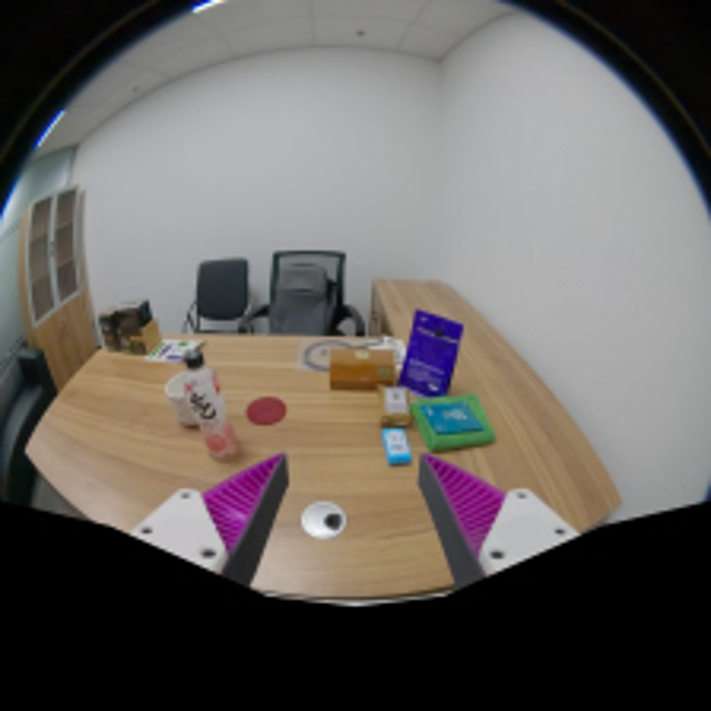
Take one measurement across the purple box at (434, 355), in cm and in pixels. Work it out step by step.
Real size ≈ 12.0 cm
Opposite edges: (406, 349), (456, 360)
Size in the image = √((456 - 406)² + (360 - 349)²) = 51 px
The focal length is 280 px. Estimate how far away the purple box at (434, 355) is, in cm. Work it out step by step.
Distance = focal length × real size / size in the image = 280 × 12.0 / 51 = 65.9 cm
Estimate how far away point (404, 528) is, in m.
0.356
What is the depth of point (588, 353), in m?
0.567
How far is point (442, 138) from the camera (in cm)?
138.2
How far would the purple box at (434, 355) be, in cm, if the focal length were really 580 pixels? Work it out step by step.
Distance = focal length × real size / size in the image = 580 × 12.0 / 51 = 136.5 cm
